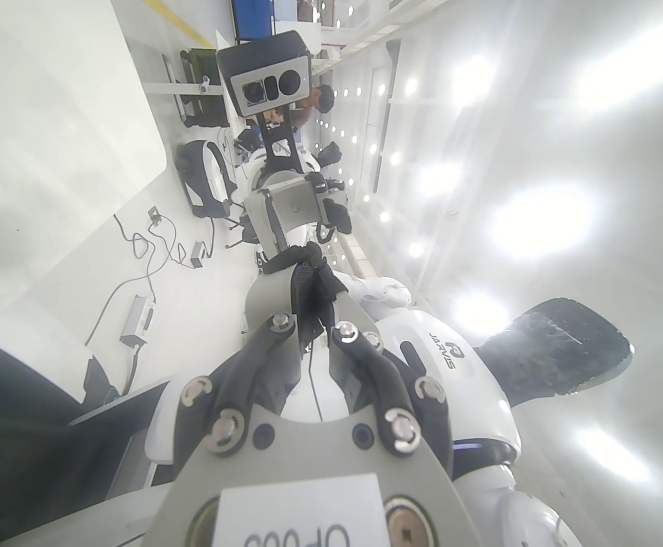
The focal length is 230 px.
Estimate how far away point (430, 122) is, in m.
4.613
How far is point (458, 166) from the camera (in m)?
4.185
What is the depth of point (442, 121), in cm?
437.6
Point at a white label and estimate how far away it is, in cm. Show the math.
Location: (294, 510)
Edge pixels: (216, 510), (383, 510)
Span in the image = 383 - 216 = 167 px
Physical span ≈ 3.6 cm
Distance = focal length · physical span / span in the image = 230 · 3.6 / 167 = 5.0 cm
